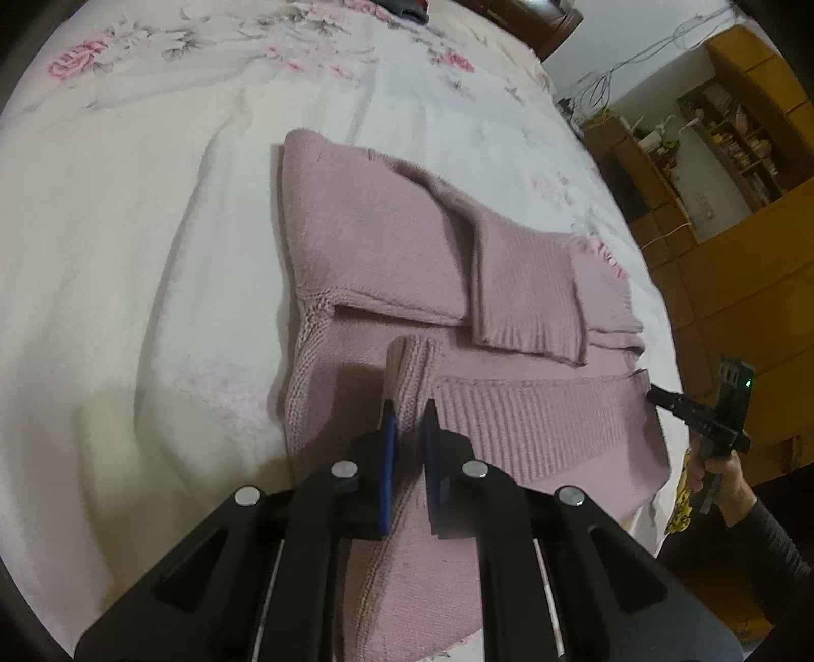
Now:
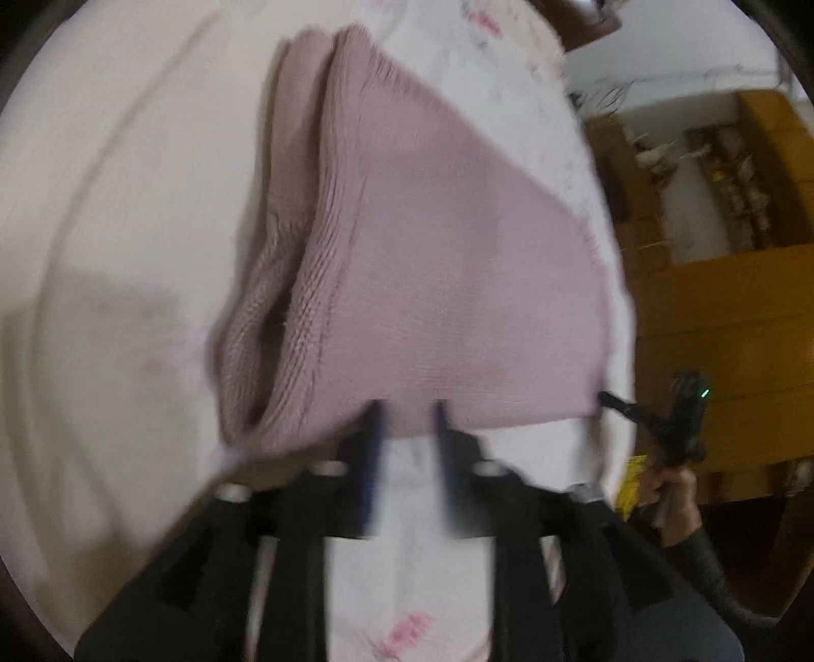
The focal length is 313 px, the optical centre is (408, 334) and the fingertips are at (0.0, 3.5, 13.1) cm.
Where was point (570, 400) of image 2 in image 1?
[617, 405]
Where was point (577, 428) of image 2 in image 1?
[629, 426]
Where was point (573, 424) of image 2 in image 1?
[625, 424]
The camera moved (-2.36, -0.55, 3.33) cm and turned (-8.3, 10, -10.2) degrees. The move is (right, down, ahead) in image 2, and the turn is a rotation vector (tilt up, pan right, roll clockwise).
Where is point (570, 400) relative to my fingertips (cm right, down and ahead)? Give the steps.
In image 1: (617, 405)
Lens distortion: too large to triangulate
Depth ≈ 28.0 cm
Right of the camera ≈ 16.2 cm
Down from the camera ≈ 6.6 cm
Offset = (right, down, depth) − fingertips = (16.2, 6.6, 28.0) − (0.0, 3.5, 13.1) = (16.2, 3.1, 14.9) cm
Between the fingers? no
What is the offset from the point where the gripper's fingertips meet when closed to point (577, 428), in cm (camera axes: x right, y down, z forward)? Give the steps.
In image 1: (629, 426)
Lens distortion: too large to triangulate
Depth ≈ 30.3 cm
Right of the camera ≈ 18.9 cm
Down from the camera ≈ 10.4 cm
Offset = (right, down, depth) − fingertips = (18.9, 10.4, 30.3) − (0.0, 3.5, 13.1) = (18.9, 6.9, 17.2) cm
Between the fingers? no
